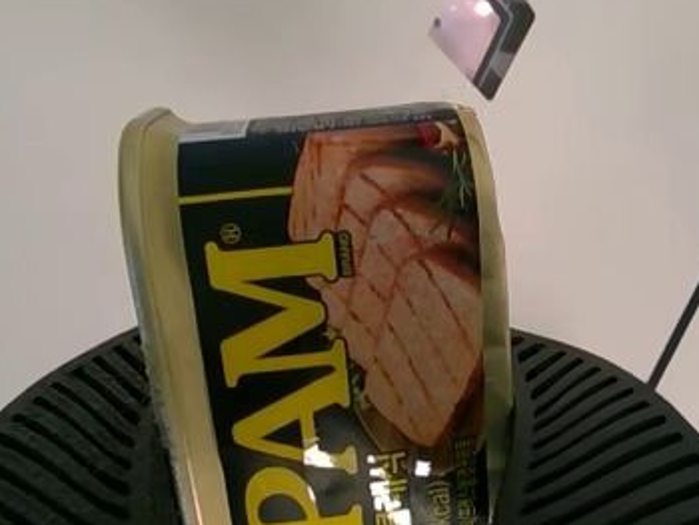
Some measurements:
Prompt: please estimate depth for the can at (338,400)
Response: 0.105 m.

Prompt: Given point (502,80) and point (664,418), return the one farther from the camera.
Response: Point (502,80).

Prompt: In this image, which is closer: point (372,258) or point (102,144)?
Response: Point (372,258).

Prompt: Point (508,80) or point (328,460): which one is nearer the camera?
Response: Point (328,460).

Prompt: So how far away from us is point (464,446) in this picture?
Response: 0.107 m.

Prompt: Distance of point (328,460) relative to the can at (338,400)?
Response: 0.009 m.

